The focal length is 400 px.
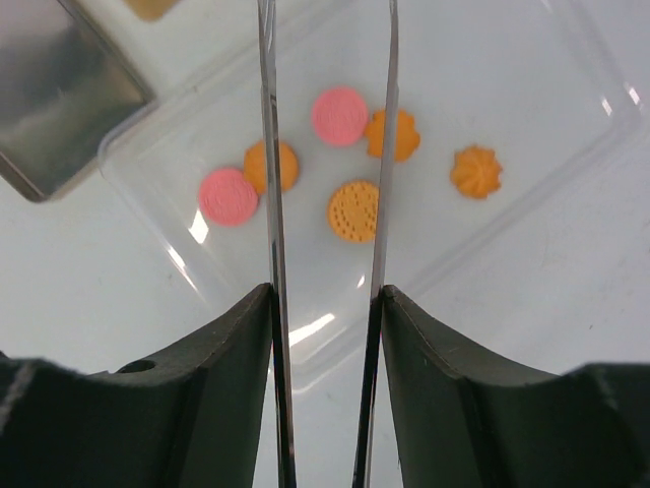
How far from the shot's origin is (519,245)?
0.335 m

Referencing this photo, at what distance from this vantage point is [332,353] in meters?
0.329

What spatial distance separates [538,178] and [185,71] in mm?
296

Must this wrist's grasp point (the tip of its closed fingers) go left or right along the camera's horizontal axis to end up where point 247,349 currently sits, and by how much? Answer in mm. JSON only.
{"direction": "left", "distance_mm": 19}

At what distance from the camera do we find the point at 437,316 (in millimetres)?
335

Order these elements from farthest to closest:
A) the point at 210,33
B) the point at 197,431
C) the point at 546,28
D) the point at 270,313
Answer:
the point at 546,28 → the point at 210,33 → the point at 270,313 → the point at 197,431

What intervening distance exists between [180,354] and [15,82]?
31.9cm

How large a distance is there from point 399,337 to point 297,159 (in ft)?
0.750

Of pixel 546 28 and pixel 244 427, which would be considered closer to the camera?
pixel 244 427

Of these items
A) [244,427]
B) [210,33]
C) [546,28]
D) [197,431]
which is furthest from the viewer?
[546,28]

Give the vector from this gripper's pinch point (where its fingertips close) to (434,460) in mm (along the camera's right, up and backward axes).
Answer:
(22, -25, 73)

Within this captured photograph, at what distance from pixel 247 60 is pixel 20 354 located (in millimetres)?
288

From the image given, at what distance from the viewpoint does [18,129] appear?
0.955 ft

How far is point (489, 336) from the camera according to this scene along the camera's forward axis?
341 millimetres

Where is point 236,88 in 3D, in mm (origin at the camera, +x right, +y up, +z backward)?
(-72, 121, -303)

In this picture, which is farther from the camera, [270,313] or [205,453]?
[270,313]

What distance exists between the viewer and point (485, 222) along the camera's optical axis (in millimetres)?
330

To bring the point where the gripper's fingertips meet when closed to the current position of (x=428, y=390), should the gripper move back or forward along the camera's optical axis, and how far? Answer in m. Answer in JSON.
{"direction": "back", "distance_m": 0.074}

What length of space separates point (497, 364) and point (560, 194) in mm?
314

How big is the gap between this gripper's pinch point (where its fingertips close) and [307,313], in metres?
0.179

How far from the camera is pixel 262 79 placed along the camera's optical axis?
0.304m

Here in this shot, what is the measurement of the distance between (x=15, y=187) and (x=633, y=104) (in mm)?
498

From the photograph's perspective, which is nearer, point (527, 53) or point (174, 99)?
point (174, 99)

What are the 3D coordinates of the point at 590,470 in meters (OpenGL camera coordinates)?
(0.023, -0.019, -0.034)

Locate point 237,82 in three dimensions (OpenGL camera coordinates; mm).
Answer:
(-71, 125, -302)

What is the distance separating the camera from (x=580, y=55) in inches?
12.73

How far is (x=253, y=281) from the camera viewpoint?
0.318 m
